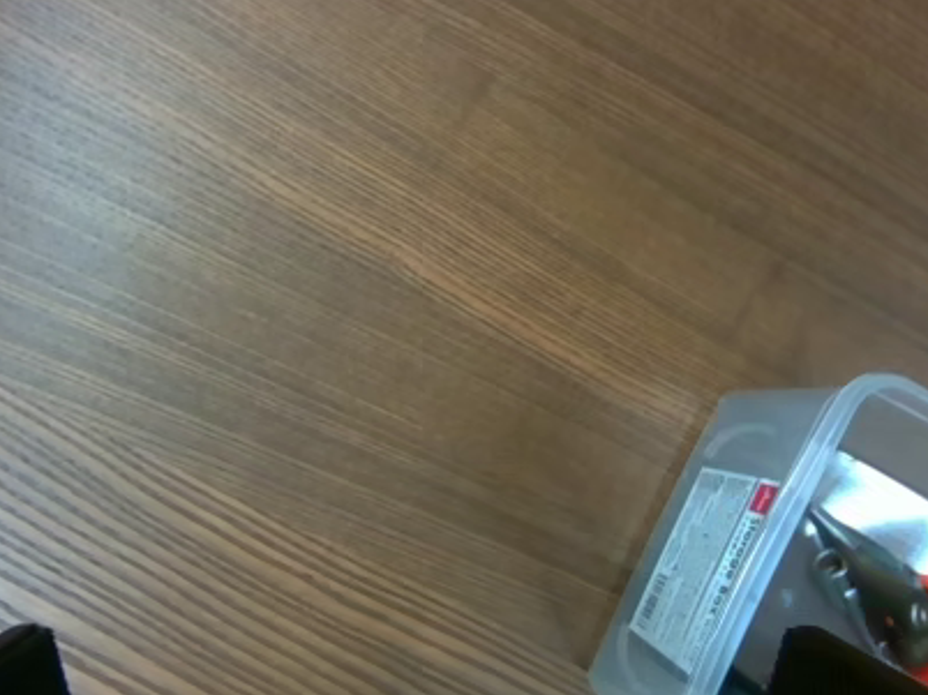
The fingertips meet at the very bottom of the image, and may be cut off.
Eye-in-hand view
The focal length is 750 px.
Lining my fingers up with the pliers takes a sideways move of 25.2 centimeters right.
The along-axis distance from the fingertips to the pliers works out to 21.4 centimeters.
